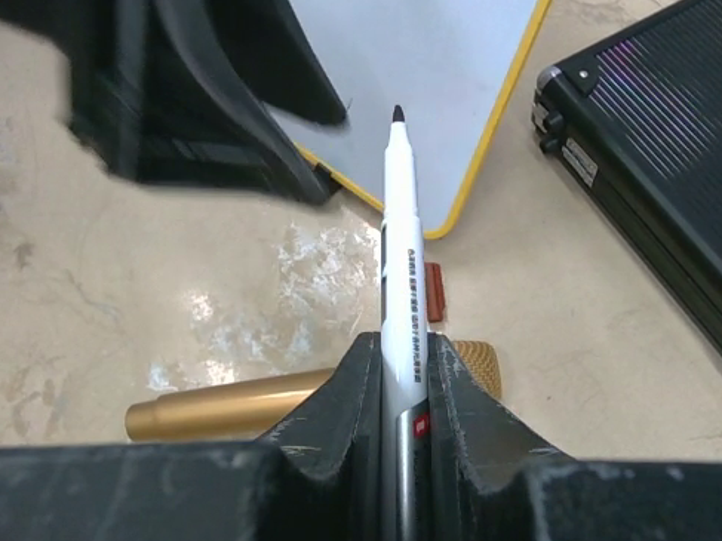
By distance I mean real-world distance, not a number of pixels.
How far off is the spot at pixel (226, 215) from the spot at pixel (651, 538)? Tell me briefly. Roughly 0.444 metres.
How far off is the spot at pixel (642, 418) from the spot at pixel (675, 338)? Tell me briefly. About 0.058 metres.
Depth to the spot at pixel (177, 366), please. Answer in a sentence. It's about 0.412 metres away.
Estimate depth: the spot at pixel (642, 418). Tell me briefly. Approximately 0.345 metres.
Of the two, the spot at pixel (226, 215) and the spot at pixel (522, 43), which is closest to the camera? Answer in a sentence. The spot at pixel (522, 43) is nearer the lens.
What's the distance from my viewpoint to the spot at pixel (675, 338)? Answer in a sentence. It's about 0.361 metres away.
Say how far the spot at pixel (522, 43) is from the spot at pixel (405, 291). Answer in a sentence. It comes to 0.229 metres.
